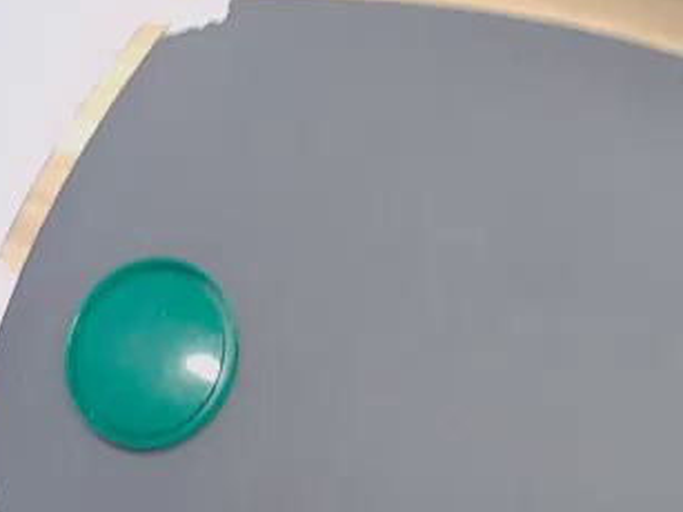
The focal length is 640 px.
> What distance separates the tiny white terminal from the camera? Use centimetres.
I can't spot any tiny white terminal.
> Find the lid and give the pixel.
(x=152, y=355)
